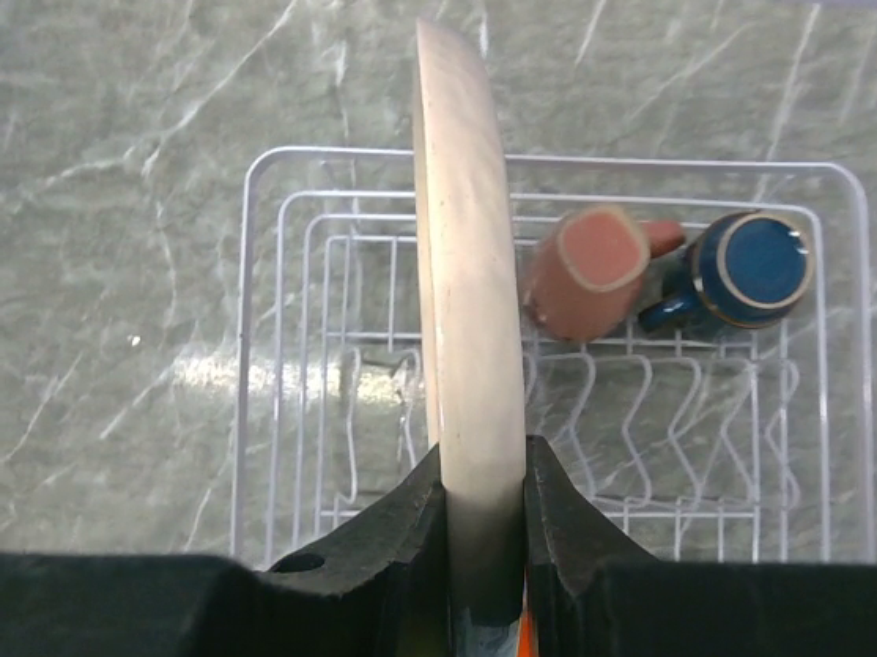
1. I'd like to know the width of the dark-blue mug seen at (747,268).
about 78 millimetres
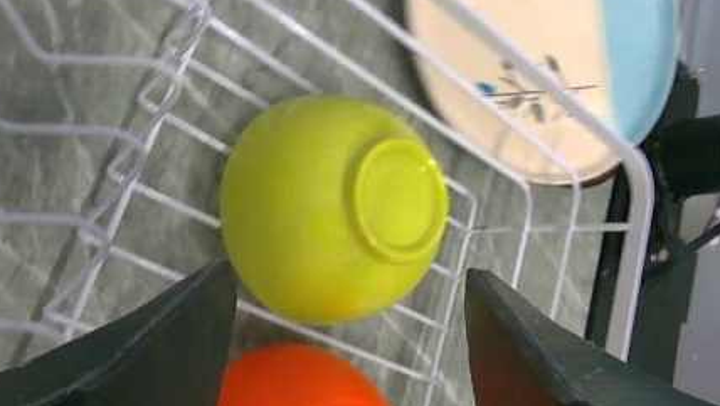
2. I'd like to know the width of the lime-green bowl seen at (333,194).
about 99 millimetres
